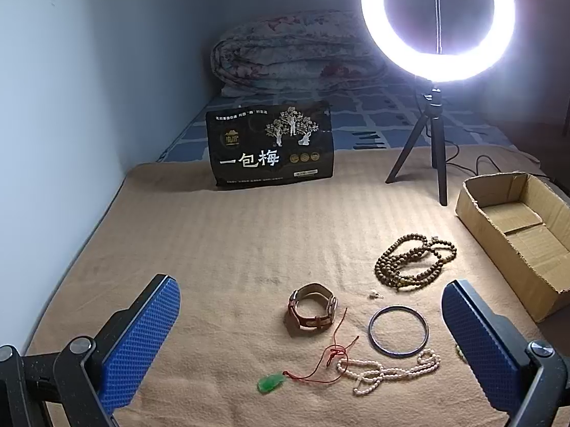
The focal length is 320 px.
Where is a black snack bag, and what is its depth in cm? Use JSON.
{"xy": [270, 146], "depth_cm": 57.1}
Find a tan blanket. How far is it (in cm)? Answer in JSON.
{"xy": [225, 235], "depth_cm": 47.8}
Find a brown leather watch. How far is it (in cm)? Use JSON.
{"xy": [313, 308], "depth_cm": 35.7}
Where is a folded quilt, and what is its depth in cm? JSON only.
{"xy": [292, 54], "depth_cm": 113.5}
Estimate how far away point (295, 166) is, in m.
0.587
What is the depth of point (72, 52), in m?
0.415
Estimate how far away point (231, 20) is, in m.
1.354
